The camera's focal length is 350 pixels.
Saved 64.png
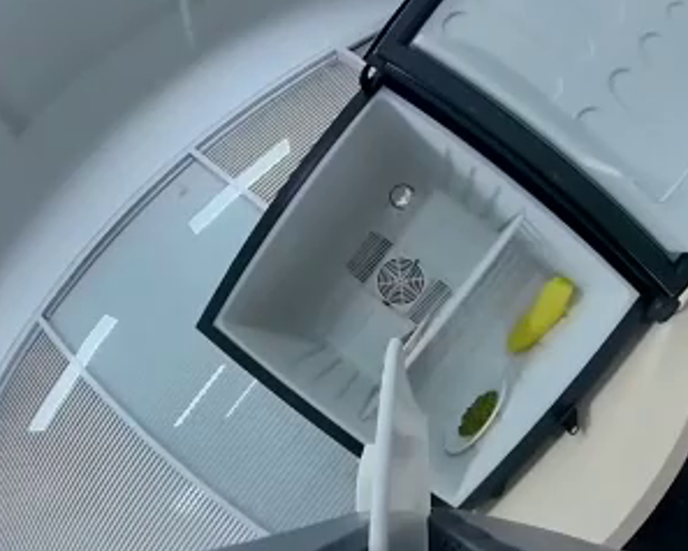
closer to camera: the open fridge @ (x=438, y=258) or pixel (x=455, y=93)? Pixel (x=455, y=93)
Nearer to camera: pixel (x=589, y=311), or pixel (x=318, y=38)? Pixel (x=589, y=311)
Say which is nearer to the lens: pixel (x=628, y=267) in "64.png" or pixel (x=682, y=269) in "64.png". Pixel (x=682, y=269) in "64.png"
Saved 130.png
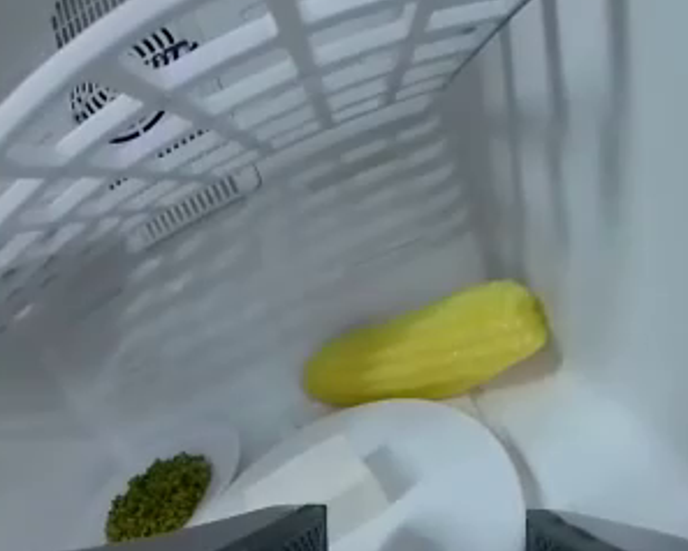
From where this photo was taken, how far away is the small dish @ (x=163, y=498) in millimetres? About 182mm
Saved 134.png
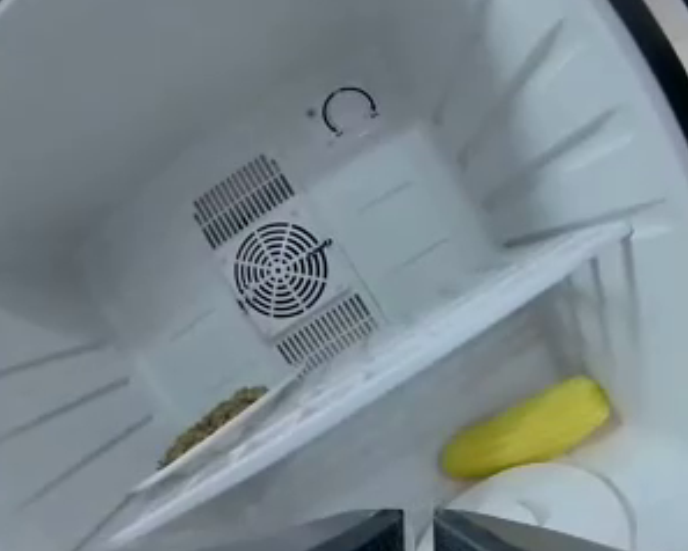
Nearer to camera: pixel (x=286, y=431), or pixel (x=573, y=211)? Pixel (x=286, y=431)
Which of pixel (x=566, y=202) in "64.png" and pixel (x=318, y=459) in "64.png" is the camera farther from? Pixel (x=318, y=459) in "64.png"
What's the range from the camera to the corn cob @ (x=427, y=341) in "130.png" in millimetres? About 168mm
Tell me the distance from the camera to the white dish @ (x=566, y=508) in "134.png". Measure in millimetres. About 170mm
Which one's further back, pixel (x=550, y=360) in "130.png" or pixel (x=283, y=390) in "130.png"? Pixel (x=283, y=390) in "130.png"
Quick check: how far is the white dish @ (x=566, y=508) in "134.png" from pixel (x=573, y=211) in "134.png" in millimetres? About 195mm
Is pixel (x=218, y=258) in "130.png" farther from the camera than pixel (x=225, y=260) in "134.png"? No
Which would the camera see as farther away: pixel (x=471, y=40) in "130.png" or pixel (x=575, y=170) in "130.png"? Pixel (x=471, y=40) in "130.png"
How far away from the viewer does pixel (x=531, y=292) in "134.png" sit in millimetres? About 131mm
